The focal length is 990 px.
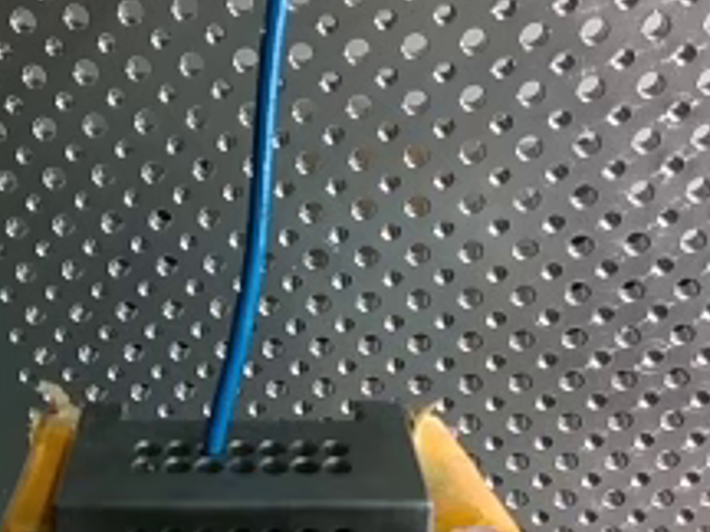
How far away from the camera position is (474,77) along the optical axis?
0.364m

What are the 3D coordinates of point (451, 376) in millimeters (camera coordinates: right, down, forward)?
(40, 46, 417)

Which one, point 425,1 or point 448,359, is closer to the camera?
point 425,1

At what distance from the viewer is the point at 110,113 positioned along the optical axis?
368 millimetres

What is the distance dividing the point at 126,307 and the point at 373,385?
4.30 inches

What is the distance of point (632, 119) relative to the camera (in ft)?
1.220

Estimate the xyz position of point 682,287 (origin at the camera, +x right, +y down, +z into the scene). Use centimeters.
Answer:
(12.4, 0.9, 40.0)

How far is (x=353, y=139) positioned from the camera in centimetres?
37.3

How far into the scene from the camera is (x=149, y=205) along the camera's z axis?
38.4 cm

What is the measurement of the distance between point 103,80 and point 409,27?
0.112 meters

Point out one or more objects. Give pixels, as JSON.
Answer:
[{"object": "dark grey connector block", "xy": [241, 484]}, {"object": "blue cable", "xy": [258, 175]}]

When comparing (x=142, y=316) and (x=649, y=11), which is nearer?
(x=649, y=11)

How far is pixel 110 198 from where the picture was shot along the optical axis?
382 millimetres

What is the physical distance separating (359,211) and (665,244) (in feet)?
0.376

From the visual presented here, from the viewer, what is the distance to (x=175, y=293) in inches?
15.74

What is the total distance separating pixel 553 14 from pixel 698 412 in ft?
0.579

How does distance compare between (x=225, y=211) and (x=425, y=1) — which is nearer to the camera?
(x=425, y=1)

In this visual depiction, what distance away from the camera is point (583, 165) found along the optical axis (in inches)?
14.92
